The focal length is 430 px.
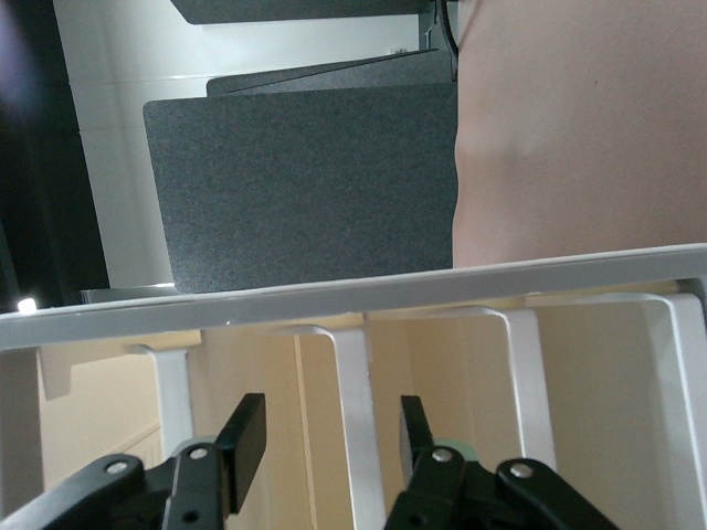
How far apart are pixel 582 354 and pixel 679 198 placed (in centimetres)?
8.6

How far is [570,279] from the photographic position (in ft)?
0.524

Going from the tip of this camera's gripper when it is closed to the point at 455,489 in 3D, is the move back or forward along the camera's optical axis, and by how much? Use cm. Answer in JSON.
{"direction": "back", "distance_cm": 6.6}

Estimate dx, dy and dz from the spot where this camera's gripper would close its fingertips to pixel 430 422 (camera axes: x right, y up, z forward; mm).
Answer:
(50, -21, 69)

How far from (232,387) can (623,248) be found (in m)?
0.222

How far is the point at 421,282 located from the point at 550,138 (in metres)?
0.222

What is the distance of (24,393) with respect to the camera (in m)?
0.165

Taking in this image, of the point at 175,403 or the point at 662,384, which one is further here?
the point at 662,384

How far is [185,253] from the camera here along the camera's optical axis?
103.33 inches

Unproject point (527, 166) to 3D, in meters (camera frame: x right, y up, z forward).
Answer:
(0.141, 0.086, 0.354)

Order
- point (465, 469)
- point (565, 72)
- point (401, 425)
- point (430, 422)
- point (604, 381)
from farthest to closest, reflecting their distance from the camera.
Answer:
point (565, 72) → point (430, 422) → point (604, 381) → point (401, 425) → point (465, 469)

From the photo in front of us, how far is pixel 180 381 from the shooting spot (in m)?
0.156

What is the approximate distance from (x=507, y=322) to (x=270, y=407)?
133mm

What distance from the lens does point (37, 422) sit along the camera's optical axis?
169 millimetres

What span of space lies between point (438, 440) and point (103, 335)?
12.3 cm

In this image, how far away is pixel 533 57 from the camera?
1.086 feet

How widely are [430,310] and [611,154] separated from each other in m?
0.168

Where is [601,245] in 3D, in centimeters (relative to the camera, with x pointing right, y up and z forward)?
(15.0, 1.5, 26.1)

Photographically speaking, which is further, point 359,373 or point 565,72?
point 565,72

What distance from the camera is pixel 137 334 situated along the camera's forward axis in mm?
153

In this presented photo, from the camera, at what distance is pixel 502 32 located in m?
0.387

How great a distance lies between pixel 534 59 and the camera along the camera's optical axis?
0.329 m

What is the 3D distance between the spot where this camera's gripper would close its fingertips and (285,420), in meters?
0.104

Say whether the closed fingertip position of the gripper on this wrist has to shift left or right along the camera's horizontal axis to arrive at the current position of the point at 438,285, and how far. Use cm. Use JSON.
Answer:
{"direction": "right", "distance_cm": 4.0}

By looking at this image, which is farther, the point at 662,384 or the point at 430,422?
the point at 430,422

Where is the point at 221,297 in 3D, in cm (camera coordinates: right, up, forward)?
(-4.9, -1.0, 15.4)

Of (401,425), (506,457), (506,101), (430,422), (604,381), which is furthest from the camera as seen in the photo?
(506,101)
